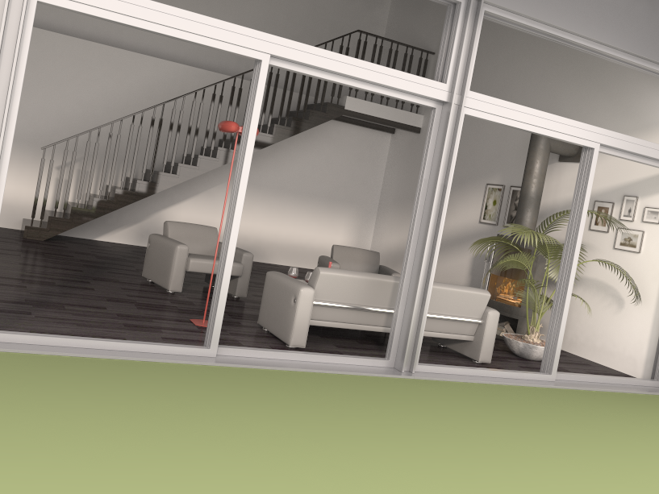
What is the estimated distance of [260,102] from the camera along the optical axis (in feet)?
16.5

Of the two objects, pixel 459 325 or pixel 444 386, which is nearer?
pixel 444 386

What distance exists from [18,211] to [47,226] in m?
1.06

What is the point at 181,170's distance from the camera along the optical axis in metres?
10.6

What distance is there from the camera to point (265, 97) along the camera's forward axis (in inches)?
434

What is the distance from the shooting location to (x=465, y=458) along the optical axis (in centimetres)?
403

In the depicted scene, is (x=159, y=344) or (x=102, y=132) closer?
(x=159, y=344)

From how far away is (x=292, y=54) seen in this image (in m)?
5.07

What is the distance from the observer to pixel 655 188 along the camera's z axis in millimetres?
7758

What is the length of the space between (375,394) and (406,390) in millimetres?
374

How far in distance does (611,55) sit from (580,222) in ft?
5.02

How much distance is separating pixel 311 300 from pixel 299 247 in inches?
266

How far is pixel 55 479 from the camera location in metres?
2.86

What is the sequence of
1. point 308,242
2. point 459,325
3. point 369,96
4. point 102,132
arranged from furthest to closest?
1. point 369,96
2. point 308,242
3. point 102,132
4. point 459,325

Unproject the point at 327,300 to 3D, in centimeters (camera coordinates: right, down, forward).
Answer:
(-2, 46, 609)

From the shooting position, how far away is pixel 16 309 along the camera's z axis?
5583 millimetres

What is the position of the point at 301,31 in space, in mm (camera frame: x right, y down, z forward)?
(-528, -4035, 13175)

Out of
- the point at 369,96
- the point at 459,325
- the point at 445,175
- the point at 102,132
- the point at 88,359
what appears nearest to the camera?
the point at 88,359

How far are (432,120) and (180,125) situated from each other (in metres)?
5.70

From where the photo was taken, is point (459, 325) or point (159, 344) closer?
point (159, 344)

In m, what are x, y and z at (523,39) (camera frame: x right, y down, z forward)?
(2.77, -2.96, 10.07)

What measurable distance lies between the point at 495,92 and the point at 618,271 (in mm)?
3798

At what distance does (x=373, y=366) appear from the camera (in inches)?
229
